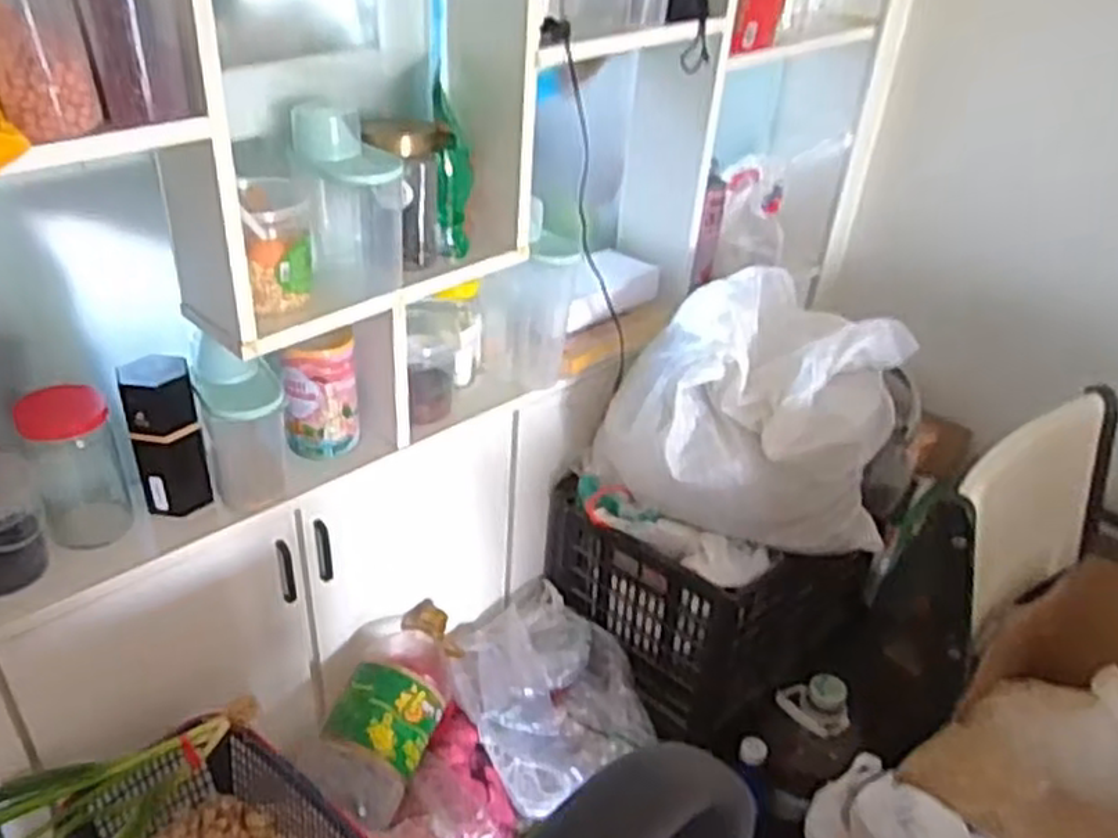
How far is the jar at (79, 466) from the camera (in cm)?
108.6
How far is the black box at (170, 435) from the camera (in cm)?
111.1
